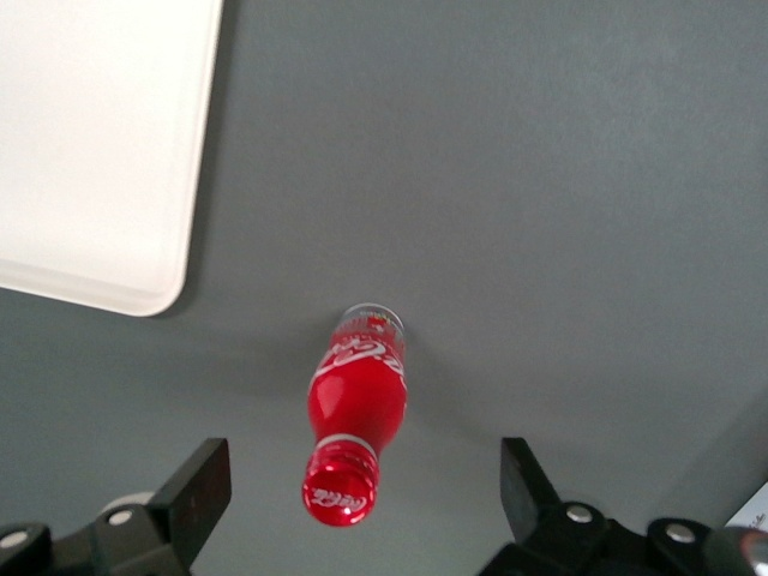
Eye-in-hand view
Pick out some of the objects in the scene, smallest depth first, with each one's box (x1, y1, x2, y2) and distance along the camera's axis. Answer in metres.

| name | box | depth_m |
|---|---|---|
| red coca-cola bottle | [302, 304, 407, 527] | 0.216 |
| white plastic tray | [0, 0, 222, 316] | 0.311 |

